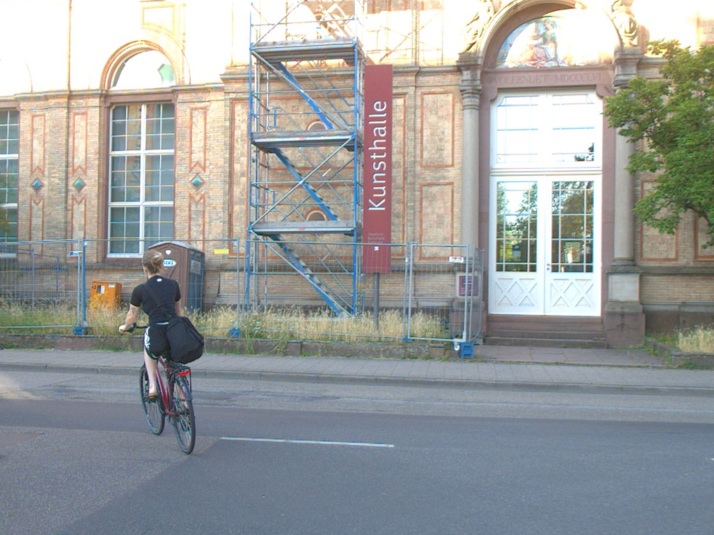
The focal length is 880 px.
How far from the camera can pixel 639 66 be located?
21.2m

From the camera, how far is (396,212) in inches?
867

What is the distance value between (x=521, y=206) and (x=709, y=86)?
19.0 ft

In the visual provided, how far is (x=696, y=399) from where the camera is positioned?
44.7ft

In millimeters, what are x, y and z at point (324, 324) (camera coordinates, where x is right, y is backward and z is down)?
(-693, -18428, 1145)

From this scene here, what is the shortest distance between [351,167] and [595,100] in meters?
6.11

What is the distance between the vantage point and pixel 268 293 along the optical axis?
2230 centimetres

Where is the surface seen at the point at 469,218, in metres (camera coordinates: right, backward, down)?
(2.70, -21.34, -1.13)

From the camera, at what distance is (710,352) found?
54.8ft

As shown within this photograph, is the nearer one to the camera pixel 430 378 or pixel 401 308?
pixel 430 378

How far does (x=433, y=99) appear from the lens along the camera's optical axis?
22038 mm

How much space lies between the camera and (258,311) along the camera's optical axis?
19891 mm

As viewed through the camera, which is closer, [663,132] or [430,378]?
[430,378]

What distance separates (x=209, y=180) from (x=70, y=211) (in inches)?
171

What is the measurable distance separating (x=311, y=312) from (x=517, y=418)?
1168 cm

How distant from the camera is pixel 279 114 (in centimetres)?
2267

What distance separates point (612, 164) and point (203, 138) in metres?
10.6

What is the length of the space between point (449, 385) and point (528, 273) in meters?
7.68

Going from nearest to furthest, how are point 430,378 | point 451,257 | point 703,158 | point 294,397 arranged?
1. point 294,397
2. point 430,378
3. point 703,158
4. point 451,257

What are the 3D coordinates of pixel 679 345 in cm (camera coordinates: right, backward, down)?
(637, -1776, 147)

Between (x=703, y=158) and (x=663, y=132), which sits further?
(x=663, y=132)

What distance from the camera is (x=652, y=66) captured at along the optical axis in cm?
2116

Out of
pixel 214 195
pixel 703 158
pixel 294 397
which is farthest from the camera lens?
pixel 214 195
